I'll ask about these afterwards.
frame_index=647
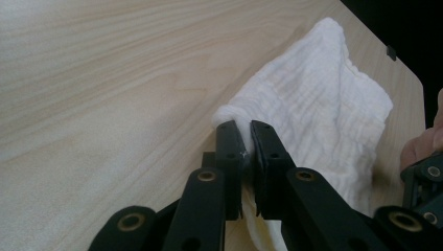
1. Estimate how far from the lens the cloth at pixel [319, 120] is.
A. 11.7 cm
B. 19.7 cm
B
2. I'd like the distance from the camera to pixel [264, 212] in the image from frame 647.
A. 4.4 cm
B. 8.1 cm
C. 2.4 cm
B
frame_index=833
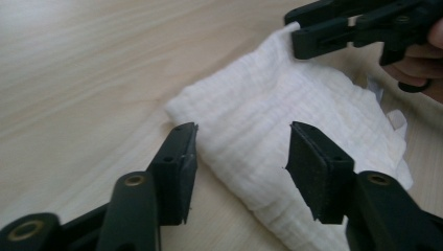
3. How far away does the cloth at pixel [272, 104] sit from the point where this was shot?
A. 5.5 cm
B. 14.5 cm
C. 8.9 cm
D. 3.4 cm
B
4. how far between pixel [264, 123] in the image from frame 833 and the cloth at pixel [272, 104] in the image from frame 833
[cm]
2.2 cm
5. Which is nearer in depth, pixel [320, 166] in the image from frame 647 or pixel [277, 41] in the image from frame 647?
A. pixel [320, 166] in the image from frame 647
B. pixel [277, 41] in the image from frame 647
A
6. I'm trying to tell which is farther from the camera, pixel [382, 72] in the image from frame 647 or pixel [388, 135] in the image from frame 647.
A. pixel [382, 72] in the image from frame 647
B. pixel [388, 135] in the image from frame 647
A
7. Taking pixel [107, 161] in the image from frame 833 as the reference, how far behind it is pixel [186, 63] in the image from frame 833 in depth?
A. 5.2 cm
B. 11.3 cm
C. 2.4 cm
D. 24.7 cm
A
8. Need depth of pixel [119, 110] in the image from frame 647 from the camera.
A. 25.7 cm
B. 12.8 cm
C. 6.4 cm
B
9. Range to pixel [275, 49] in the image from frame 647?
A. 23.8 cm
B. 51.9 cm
A
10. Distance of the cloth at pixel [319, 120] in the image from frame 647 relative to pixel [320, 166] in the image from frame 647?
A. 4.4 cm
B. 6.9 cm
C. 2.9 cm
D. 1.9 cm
A
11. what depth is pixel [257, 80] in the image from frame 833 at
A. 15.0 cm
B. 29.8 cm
A
